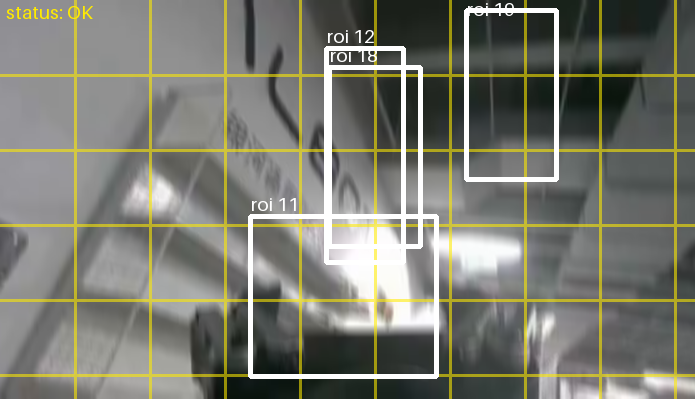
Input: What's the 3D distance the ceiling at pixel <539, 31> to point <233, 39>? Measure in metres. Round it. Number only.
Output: 2.5
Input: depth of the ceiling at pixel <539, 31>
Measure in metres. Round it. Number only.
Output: 3.3
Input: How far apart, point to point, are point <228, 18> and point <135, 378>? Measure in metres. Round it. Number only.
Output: 1.8
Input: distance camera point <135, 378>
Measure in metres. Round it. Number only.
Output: 1.9
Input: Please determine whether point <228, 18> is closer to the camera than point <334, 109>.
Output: Yes.
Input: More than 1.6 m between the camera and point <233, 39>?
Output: Yes.
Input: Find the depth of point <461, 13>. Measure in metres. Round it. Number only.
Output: 3.7
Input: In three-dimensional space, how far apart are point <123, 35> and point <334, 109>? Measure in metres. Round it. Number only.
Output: 2.2
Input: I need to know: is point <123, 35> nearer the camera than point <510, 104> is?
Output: Yes.
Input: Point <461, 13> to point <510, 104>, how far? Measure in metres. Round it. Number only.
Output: 1.3
